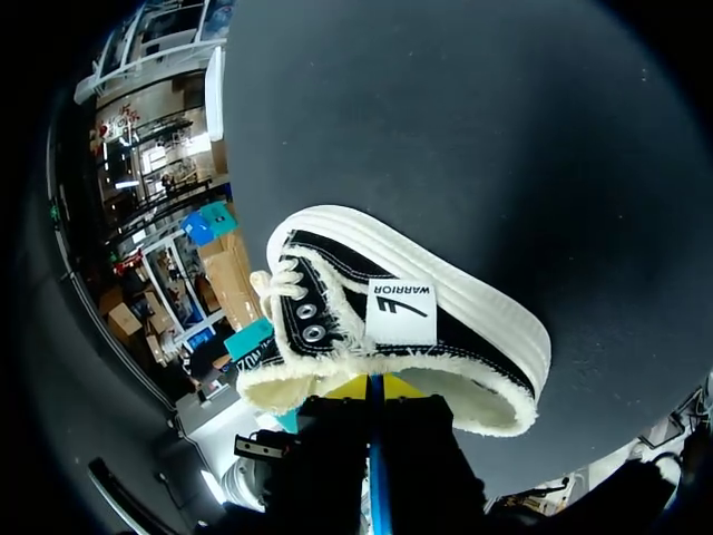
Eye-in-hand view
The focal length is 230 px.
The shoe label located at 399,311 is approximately 34 millimeters in width.
